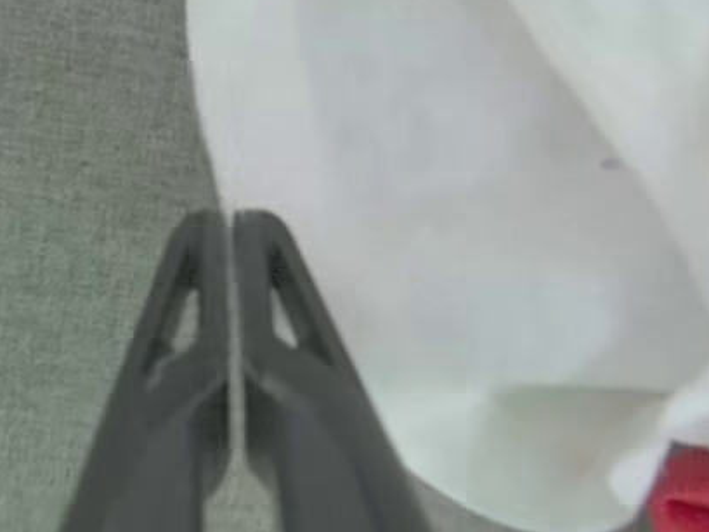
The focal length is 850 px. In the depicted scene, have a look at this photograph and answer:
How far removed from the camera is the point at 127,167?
0.459ft

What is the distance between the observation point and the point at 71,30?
0.131 m

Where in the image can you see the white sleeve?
(522, 167)

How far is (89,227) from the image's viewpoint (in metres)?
0.143

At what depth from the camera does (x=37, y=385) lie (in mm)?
152

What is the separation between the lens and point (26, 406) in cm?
15.3

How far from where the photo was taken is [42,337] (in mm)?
149

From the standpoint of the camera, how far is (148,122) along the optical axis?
13.8 centimetres
